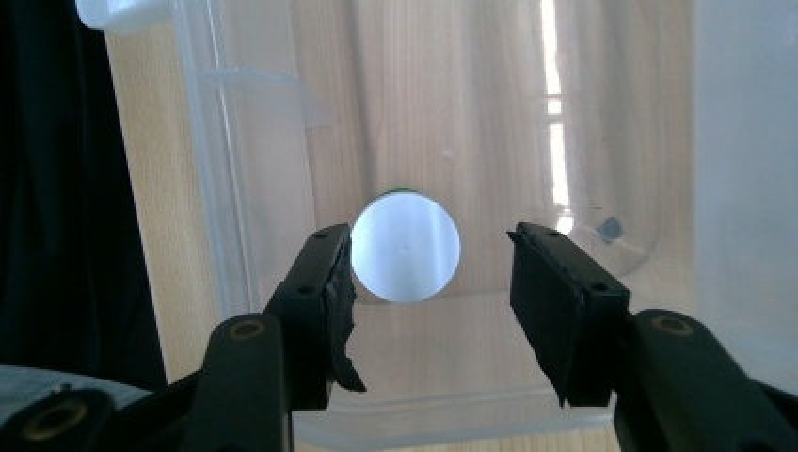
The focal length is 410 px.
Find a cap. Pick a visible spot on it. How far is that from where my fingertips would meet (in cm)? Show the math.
Where the fingertips would meet: pixel (430, 249), depth ≈ 11.2 cm
Cap: pixel (405, 247), depth ≈ 14.4 cm
Ahead = object depth - fingertip depth = 14.4 - 11.2 = 3.2 cm
Right of the fingertips ≈ -0.6 cm
Down from the fingertips ≈ 0.1 cm
Straight-line distance = sqrt(ahead^2 + right^2 + down^2) = sqrt(3.2^2 + (-0.6)^2 + 0.1^2) = 3.3 cm
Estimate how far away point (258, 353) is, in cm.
6.1
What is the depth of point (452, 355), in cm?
21.4
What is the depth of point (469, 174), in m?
0.201
